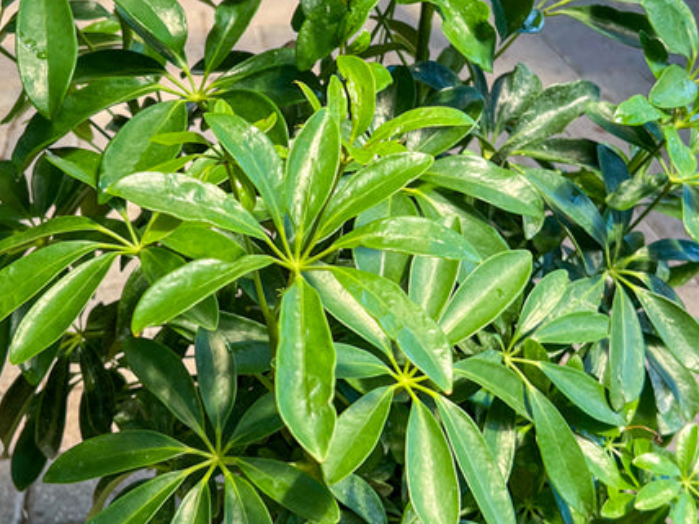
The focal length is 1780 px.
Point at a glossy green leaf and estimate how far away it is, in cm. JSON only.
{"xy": [306, 369], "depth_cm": 149.6}
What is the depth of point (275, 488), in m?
1.72
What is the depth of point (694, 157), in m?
1.83
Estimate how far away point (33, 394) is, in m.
2.04
